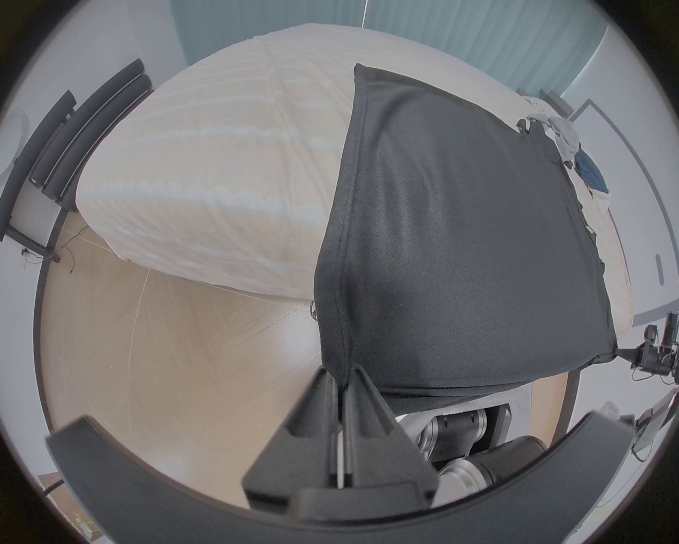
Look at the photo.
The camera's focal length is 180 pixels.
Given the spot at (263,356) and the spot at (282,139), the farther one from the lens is the spot at (263,356).
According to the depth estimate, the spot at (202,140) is 14 cm from the camera.
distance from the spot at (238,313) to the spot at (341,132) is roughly 51 cm
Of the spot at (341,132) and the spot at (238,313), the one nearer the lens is the spot at (341,132).
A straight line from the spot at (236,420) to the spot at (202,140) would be 79 cm long.
